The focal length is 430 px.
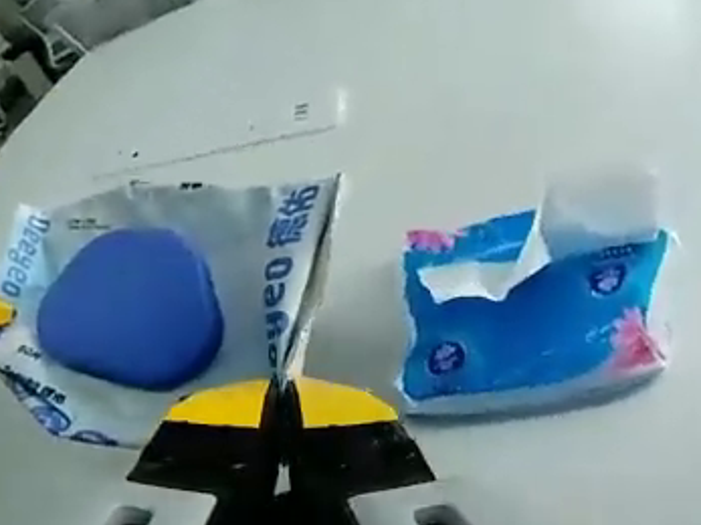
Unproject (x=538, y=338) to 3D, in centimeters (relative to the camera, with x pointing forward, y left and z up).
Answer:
(19.0, -9.1, -3.9)

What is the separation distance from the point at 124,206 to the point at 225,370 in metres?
0.110

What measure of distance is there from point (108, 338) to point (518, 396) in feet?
0.643

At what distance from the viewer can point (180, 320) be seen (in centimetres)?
17.1

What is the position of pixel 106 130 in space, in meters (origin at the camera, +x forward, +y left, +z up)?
(0.524, 0.353, 0.186)

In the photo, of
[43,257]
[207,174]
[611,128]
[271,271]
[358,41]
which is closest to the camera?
[271,271]

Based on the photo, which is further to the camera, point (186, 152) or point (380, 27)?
point (380, 27)

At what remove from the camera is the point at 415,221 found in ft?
0.976

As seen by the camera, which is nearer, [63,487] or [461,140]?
[63,487]

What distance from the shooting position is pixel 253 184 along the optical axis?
363 millimetres

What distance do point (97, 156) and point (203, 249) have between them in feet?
1.367

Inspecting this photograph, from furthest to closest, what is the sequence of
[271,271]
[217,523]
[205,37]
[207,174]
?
[205,37] → [207,174] → [271,271] → [217,523]

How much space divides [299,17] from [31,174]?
0.498m

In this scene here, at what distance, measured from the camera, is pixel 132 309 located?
0.589ft

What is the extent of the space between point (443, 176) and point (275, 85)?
25.4 centimetres

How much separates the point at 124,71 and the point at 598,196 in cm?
78.0

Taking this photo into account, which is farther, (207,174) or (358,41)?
(358,41)

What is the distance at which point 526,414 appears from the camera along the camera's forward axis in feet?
0.676

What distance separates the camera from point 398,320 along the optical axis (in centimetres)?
25.7

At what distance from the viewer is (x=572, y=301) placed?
0.187 meters

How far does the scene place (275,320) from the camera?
14.8cm

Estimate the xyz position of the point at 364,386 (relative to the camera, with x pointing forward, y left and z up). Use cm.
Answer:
(23.8, -1.0, -7.1)

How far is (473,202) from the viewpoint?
0.293 m
